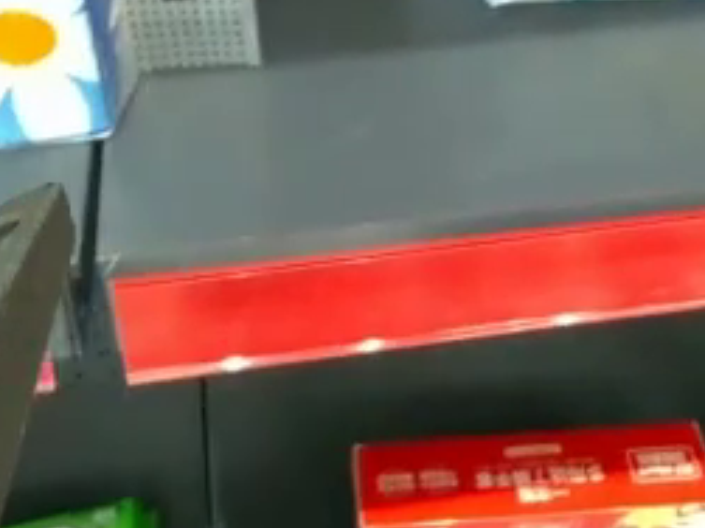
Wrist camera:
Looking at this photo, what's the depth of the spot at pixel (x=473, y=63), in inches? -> 16.9
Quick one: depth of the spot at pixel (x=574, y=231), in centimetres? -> 34.4
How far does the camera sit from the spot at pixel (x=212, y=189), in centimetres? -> 36.3
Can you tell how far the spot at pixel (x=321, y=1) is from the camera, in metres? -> 0.479
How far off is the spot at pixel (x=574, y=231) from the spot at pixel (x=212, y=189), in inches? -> 5.5
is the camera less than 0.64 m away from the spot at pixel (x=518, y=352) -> No.
